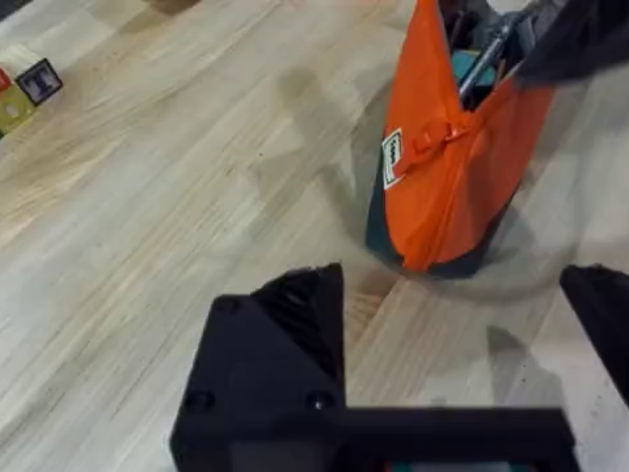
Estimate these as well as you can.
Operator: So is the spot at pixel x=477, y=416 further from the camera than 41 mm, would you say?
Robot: yes
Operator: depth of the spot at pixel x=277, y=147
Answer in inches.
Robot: about 14.2 in
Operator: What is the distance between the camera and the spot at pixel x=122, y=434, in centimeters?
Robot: about 27.1 cm
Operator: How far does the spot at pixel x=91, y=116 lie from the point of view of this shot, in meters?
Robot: about 0.379 m
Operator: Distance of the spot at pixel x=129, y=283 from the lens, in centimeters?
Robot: about 31.3 cm
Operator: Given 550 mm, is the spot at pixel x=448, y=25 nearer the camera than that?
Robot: yes
